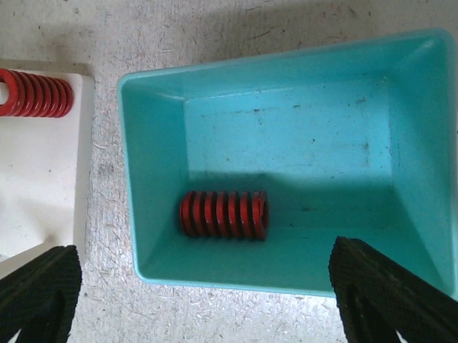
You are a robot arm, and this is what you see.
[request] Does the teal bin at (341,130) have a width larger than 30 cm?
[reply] No.
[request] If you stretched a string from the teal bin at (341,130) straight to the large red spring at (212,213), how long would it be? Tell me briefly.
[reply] I'd say 9 cm.
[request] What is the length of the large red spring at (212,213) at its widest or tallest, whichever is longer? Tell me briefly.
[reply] I'd say 5 cm.
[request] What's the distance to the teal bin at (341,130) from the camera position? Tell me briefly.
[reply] Approximately 20 cm.
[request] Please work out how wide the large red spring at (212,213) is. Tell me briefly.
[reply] About 3 cm.
